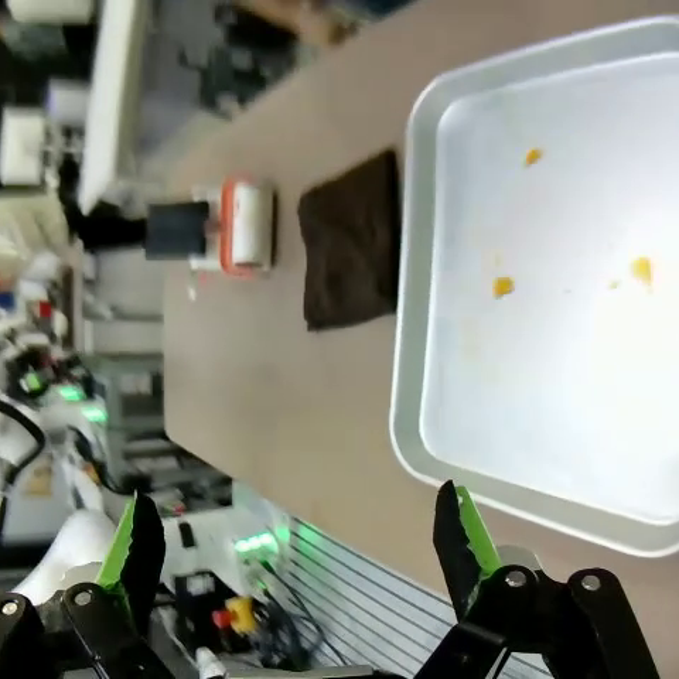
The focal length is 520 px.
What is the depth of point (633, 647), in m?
0.06
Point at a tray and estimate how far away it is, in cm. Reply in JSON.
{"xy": [565, 395], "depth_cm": 33.8}
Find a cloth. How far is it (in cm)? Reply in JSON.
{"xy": [351, 212], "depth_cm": 53.7}
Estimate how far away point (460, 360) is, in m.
0.43
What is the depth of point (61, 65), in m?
4.79
